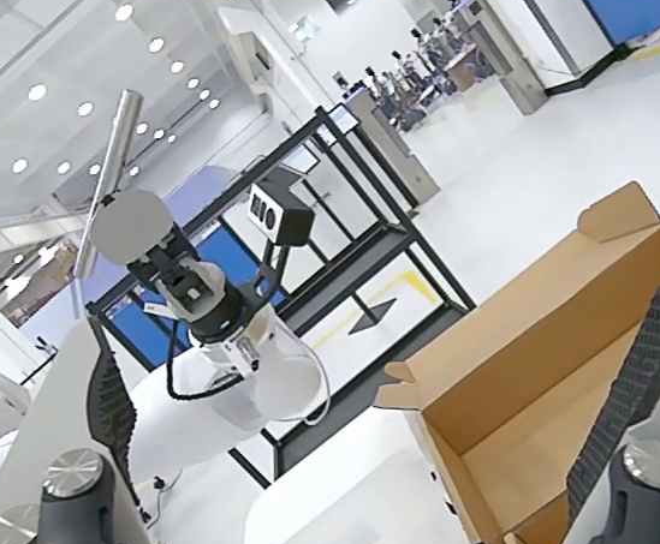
<question>Depth estimate for the surface at (9, 204), please.
A. 6.524 meters
B. 1.005 meters
C. 3.497 meters
D. 1.875 meters</question>
<answer>A.</answer>
<question>Quick one: the surface at (125, 259) or the surface at (209, 368), which is farther out from the camera?
A. the surface at (209, 368)
B. the surface at (125, 259)</question>
<answer>A.</answer>
<question>Which is nearer in depth, the surface at (469, 508) or the surface at (229, 6)?
A. the surface at (469, 508)
B. the surface at (229, 6)</question>
<answer>A.</answer>
